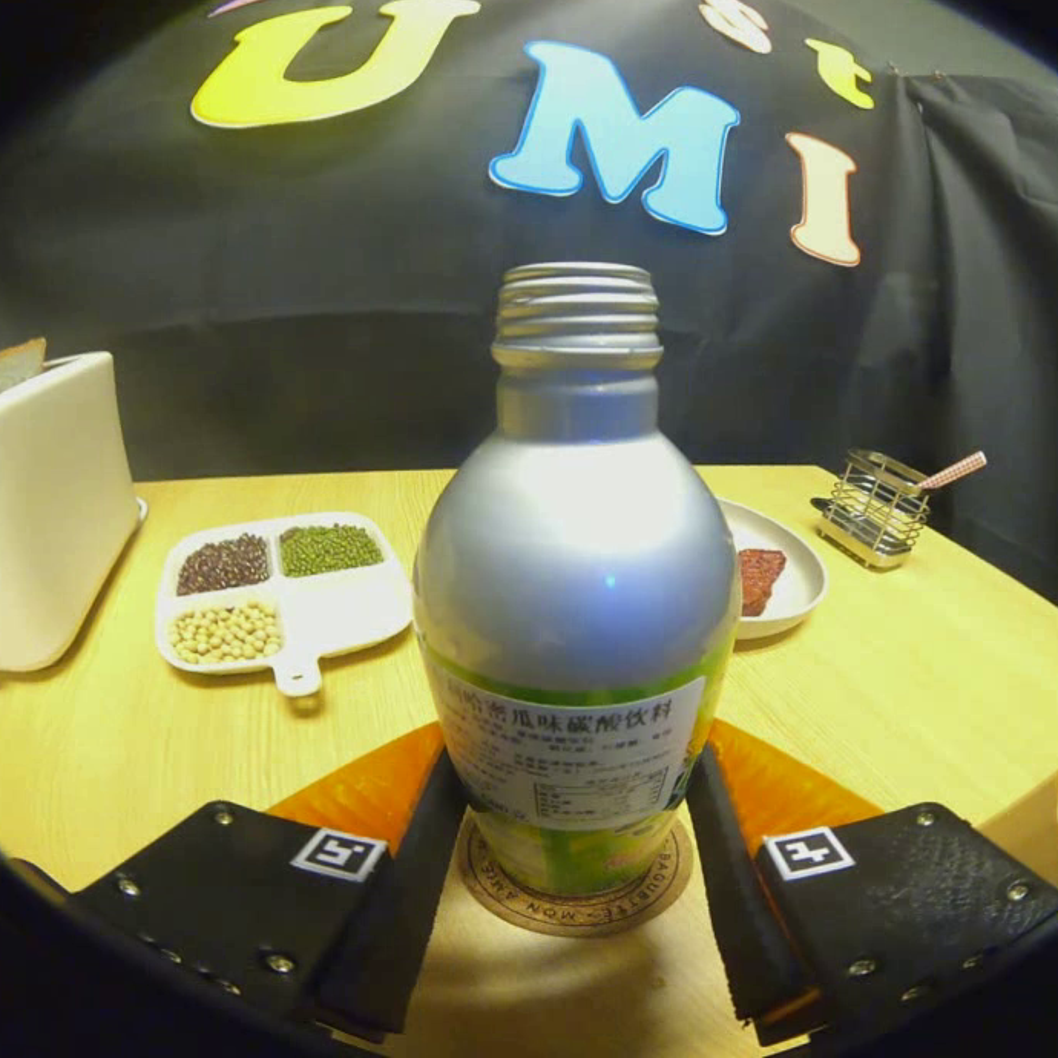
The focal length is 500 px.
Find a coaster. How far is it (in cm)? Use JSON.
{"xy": [494, 887], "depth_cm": 12.3}
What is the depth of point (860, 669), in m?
0.279
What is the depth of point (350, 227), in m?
0.379
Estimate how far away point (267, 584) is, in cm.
24.7
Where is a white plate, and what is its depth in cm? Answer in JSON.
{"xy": [759, 534], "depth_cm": 41.5}
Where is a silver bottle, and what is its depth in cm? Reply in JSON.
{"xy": [575, 557], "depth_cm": 7.4}
